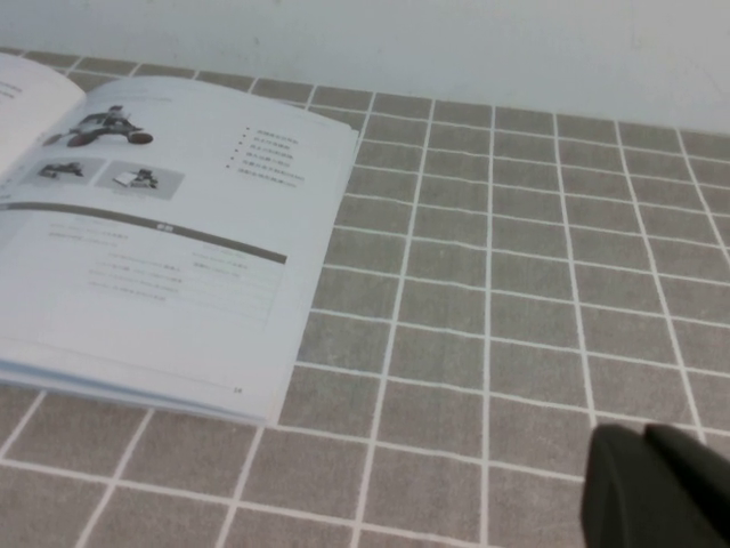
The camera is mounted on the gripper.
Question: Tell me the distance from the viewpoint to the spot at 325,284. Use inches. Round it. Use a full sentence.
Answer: In this image, the depth of the spot at 325,284 is roughly 15 inches.

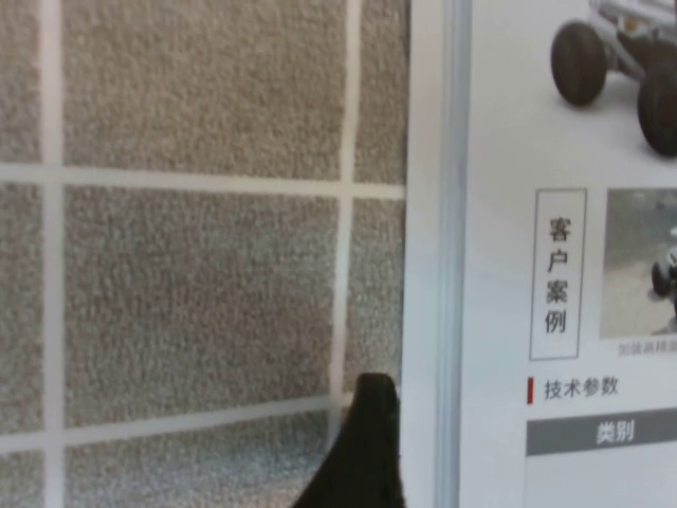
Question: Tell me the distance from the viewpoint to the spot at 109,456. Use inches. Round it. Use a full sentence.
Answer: In this image, the depth of the spot at 109,456 is roughly 5 inches.

